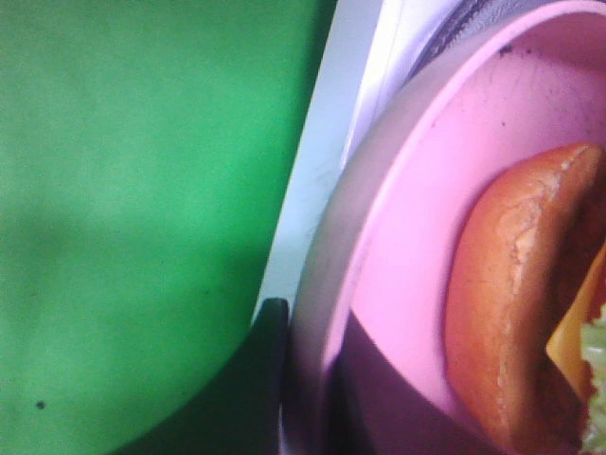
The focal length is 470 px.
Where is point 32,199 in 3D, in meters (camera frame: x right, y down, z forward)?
(-0.075, -0.003, 0.132)

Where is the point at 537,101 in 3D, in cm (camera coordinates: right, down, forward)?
(7.0, -3.2, 14.3)

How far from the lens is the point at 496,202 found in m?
0.139

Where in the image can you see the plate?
(417, 218)

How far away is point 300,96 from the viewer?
17.7 centimetres

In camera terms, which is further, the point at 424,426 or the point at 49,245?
the point at 49,245

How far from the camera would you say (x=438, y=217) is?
14.1 centimetres

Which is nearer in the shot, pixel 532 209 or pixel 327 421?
pixel 327 421

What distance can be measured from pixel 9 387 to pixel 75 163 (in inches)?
2.55

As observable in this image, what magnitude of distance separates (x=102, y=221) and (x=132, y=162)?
0.065 ft

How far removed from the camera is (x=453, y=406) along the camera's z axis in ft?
0.489

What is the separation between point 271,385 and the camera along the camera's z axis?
7.9 cm

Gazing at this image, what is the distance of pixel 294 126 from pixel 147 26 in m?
0.061

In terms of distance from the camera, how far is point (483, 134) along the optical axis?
139mm

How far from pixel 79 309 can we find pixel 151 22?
0.291 feet

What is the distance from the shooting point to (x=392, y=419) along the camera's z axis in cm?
7.0

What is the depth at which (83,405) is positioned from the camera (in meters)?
0.148
